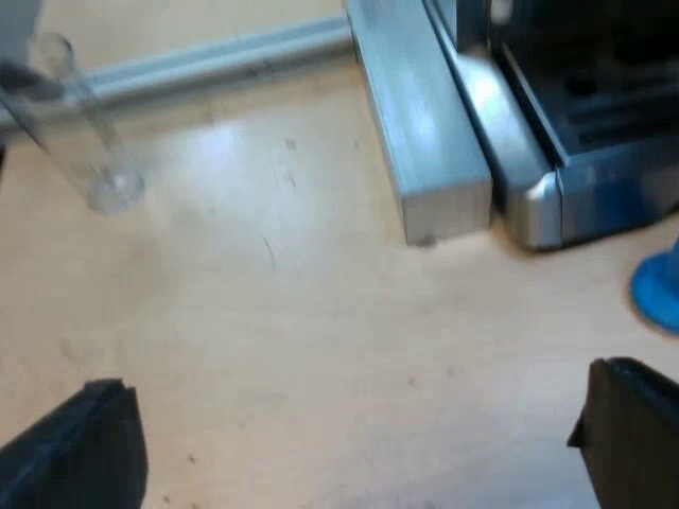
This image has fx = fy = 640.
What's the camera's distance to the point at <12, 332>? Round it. 40 centimetres
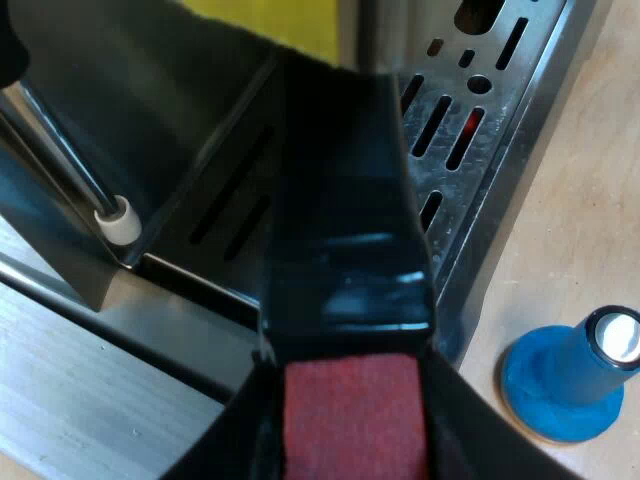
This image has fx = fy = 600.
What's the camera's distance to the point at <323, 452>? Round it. 8 centimetres
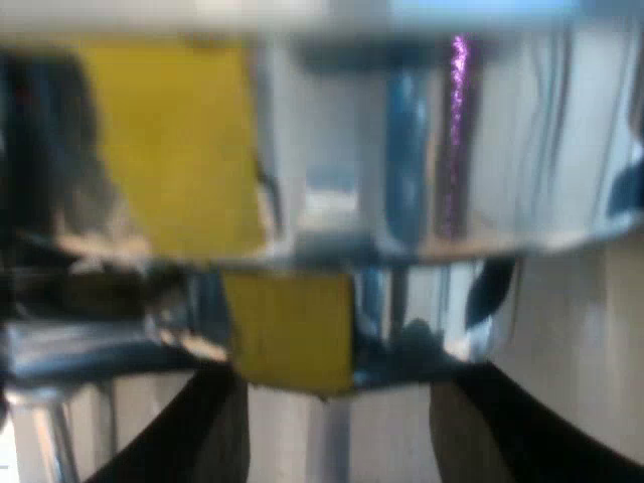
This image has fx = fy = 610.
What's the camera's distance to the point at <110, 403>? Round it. 18 centimetres
